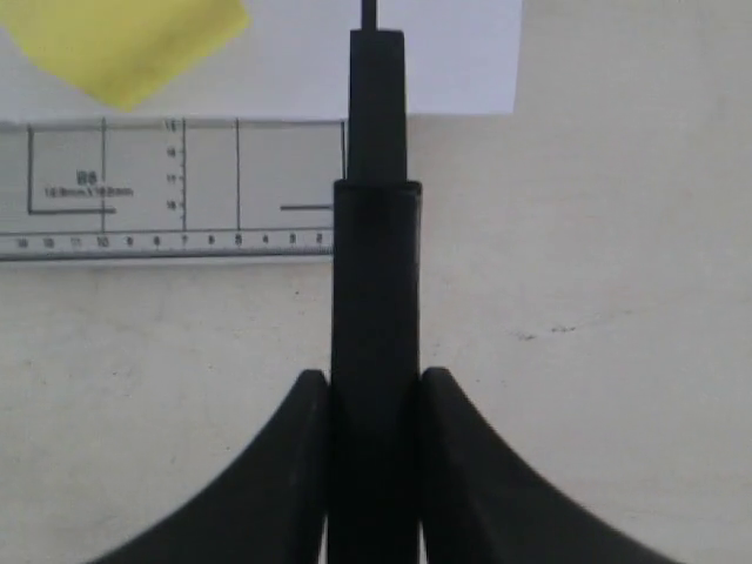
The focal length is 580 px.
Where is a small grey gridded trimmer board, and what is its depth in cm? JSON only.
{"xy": [168, 188], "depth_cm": 20.7}
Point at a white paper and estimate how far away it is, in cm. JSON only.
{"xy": [286, 69], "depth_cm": 20.6}
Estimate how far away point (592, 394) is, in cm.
23.4
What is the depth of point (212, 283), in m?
0.243
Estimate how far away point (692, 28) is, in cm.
23.7
